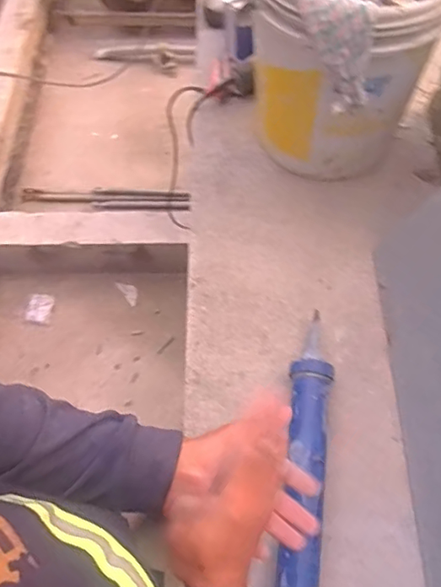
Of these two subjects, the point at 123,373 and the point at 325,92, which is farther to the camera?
the point at 123,373

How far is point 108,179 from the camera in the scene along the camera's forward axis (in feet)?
6.25

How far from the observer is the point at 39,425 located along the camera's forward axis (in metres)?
0.39

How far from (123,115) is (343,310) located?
5.054 feet

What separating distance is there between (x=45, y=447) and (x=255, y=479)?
0.16m

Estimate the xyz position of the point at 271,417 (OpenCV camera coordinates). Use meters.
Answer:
(0.045, 0.106, 0.437)

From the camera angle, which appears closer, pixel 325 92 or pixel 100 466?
pixel 100 466

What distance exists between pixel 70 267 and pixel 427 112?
1164 mm

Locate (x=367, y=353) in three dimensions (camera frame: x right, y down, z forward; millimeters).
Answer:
(224, 91, 761)

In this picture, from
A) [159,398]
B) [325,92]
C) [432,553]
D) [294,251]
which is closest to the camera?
[432,553]

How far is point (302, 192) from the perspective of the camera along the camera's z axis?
890 millimetres

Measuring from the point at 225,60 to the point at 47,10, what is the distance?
56.30 inches

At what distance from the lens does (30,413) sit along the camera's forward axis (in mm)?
388

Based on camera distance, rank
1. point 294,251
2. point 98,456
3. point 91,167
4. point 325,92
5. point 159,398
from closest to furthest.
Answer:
point 98,456
point 325,92
point 294,251
point 159,398
point 91,167

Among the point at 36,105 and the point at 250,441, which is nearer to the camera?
the point at 250,441

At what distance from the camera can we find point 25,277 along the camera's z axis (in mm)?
1657

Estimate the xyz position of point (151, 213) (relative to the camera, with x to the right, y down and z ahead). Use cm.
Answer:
(-20.7, -24.1, 151.3)

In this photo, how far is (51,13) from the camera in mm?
2057

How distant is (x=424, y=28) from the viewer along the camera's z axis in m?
0.60

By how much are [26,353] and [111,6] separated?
1.49 meters

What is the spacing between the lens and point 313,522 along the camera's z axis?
0.49m

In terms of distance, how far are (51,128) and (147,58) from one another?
52.3 cm

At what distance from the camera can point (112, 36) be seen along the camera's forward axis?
2.10 m
